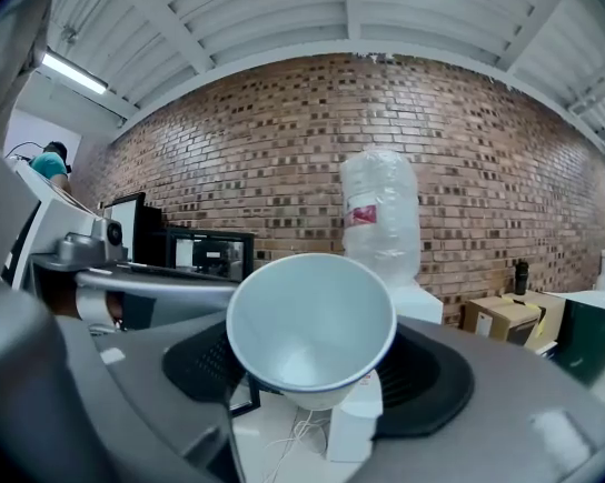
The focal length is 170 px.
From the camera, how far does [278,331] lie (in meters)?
0.088

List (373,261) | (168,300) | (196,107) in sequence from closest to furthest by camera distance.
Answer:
1. (168,300)
2. (373,261)
3. (196,107)

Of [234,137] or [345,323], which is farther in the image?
[234,137]

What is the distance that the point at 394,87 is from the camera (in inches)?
29.01

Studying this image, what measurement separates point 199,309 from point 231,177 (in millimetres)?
1046

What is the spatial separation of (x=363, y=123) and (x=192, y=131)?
127.0 cm

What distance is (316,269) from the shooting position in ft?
0.299

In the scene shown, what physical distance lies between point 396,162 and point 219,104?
1.382m

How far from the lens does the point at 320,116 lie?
2.758 feet

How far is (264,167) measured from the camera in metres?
0.910

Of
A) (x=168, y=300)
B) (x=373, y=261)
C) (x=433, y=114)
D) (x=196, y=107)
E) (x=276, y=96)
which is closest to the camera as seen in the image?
(x=168, y=300)

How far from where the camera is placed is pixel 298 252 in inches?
33.90

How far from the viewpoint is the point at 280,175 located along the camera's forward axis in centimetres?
88.7

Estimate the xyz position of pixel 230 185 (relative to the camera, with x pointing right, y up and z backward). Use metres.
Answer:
(-0.441, 0.335, -0.957)

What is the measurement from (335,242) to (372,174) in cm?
43.1

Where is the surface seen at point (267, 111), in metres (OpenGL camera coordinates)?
(-0.241, 0.845, -0.916)

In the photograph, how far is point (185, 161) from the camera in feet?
3.480

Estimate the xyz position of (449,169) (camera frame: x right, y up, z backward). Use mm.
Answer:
(809, 393, -683)

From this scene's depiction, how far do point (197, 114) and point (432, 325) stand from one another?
1749 mm

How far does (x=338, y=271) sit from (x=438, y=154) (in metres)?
1.074

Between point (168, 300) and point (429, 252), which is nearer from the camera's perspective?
point (168, 300)

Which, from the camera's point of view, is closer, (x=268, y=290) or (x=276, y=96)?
(x=268, y=290)

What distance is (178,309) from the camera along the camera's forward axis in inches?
2.99
